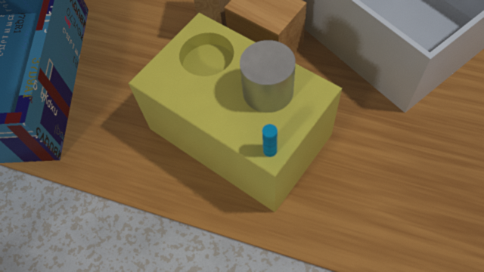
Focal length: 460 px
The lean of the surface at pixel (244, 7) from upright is 90°.
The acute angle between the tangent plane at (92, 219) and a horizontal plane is 0°.
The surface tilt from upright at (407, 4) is 90°.
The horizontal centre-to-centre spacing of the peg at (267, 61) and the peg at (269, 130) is 3.7 cm.
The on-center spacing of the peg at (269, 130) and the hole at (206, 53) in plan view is 7.3 cm.
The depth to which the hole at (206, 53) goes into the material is 1.1 cm.
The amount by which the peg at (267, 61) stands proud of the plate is 2.6 cm.
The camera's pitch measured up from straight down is 29°.
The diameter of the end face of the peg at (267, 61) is 2.8 cm.
